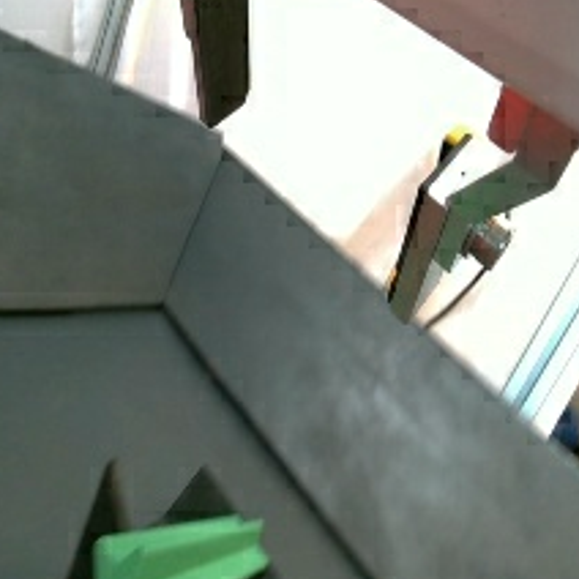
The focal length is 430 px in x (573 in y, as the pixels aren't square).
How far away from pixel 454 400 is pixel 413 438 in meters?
0.06

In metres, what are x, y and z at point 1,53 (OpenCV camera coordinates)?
(-0.277, -0.170, 0.395)

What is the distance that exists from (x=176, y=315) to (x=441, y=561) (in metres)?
0.35

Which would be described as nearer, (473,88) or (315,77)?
(473,88)

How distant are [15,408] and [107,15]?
2.647ft

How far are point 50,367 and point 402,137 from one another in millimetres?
494

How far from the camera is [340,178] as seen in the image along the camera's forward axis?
0.65 meters

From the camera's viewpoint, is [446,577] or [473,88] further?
[473,88]

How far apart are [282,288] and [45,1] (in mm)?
739

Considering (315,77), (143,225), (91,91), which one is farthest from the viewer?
(315,77)

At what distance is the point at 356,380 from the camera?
18.91 inches

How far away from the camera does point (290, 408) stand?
468 mm

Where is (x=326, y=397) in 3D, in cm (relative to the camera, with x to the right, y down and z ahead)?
(4.0, 8.8, 47.2)

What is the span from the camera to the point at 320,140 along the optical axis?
0.66 meters

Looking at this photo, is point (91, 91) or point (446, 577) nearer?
point (446, 577)

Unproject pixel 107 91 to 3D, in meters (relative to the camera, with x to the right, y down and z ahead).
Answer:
(-0.214, -0.175, 0.491)

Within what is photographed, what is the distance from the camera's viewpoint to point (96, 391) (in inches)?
15.14

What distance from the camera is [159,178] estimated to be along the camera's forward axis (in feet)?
1.79

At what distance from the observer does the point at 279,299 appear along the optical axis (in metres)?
0.53

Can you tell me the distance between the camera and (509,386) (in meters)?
0.51

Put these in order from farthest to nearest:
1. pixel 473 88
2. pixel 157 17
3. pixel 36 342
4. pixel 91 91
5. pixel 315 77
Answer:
pixel 157 17 → pixel 315 77 → pixel 473 88 → pixel 91 91 → pixel 36 342

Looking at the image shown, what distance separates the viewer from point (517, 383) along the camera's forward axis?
20.03 inches

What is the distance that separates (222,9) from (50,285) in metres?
0.37
